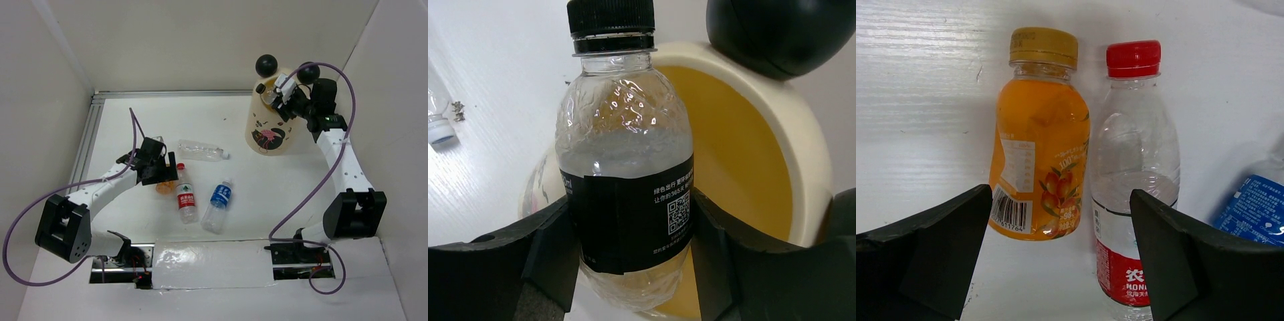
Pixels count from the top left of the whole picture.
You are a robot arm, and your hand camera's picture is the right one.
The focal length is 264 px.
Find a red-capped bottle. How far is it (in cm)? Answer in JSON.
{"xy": [1136, 167], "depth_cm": 16.6}
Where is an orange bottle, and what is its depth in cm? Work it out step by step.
Pixel: (1037, 154)
Edges: (1030, 240), (1052, 28)
Apparent size = √((1052 - 1030)² + (240 - 28)²) = 213 px
True size ≈ 11.4 cm
Distance = focal length · true size / apparent size = 264 · 11.4 / 213 = 14.1 cm
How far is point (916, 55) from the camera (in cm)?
15.9
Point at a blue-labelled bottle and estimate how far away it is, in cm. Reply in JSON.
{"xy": [1253, 210], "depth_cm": 22.3}
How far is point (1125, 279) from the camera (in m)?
0.194
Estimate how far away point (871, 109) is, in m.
0.165
